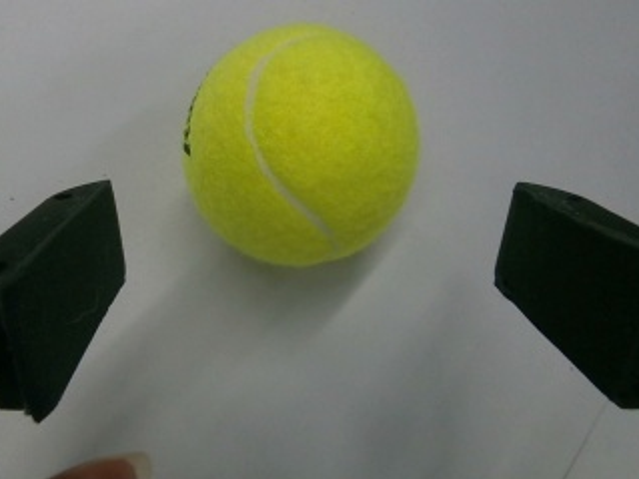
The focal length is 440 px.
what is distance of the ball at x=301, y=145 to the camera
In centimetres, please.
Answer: 9.9 cm
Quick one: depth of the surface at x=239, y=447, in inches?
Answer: 4.9 in
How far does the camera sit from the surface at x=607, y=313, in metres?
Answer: 0.074 m
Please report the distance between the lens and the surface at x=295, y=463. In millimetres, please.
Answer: 128 mm
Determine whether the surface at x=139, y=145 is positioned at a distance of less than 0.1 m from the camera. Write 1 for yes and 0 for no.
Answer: 0
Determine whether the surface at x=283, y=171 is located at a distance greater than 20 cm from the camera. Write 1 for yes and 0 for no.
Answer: 0
